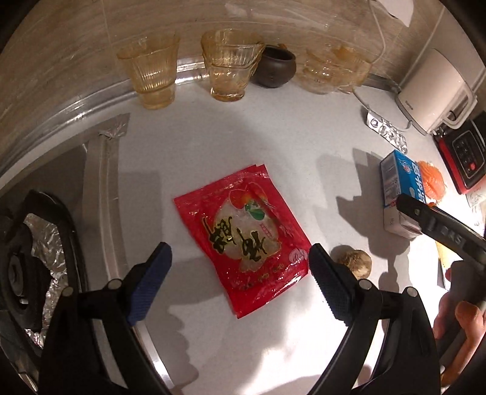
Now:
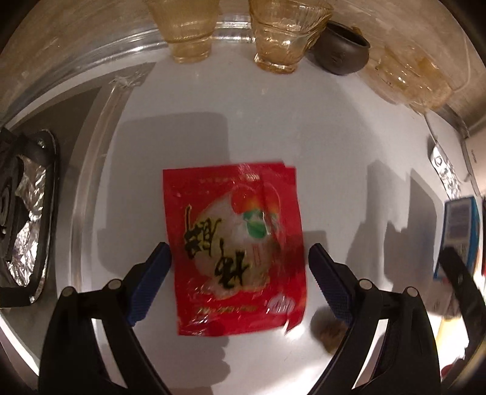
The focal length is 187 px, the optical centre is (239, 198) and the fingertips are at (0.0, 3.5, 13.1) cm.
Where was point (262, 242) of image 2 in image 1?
[265, 220]
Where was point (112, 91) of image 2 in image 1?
[102, 144]
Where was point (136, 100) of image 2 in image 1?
[126, 148]
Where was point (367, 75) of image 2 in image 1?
[298, 80]
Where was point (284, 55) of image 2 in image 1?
[234, 86]
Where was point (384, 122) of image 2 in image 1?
[321, 112]
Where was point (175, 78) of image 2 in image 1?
[154, 124]
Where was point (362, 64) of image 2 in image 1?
[293, 73]
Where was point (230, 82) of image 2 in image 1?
[199, 117]
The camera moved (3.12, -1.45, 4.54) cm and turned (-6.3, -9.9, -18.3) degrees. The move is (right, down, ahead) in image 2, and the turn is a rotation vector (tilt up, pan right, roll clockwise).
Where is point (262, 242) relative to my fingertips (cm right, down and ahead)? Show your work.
Match in image 1: (265, 220)
Lens distortion: small
With the camera's turn undone = (265, 220) rotated by (6.3, 9.9, 18.3) degrees = (293, 213)
Disparity in x = 293 − 262 = 31 px
Pixels from centre = 293 − 239 = 54 px
Depth = (focal length × move right − pixels from centre × move ahead) ÷ disparity = (187 × 3.12 − 54 × 4.54) ÷ 31 = (583.44 − 245.16) ÷ 31 = 338.28 ÷ 31 = 10.9 cm
Right of the camera = (x − centre x) × depth ÷ focal length = (262 − 239) × 10.9 ÷ 187 = 1.3 cm
Down from the camera = (y − centre y) × depth ÷ focal length = (242 − 198) × 10.9 ÷ 187 = 2.6 cm
From the fingertips = (right, down, depth) − fingertips = (1.3, 2.6, 10.9) − (0.0, 3.5, 13.1) = (1.3, -0.9, -2.2) cm
Between the fingers? maybe
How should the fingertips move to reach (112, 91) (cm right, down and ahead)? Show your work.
Match in image 1: (102, 144)
Lens distortion: too large to triangulate
Estimated depth ≈ 14.3 cm
Right of the camera ≈ -13.8 cm
Down from the camera ≈ -11.6 cm
From the fingertips = (right, down, depth) − fingertips = (-13.8, -11.6, 14.3) − (0.0, 3.5, 13.1) = (-13.8, -15.1, 1.2) cm
Between the fingers? no
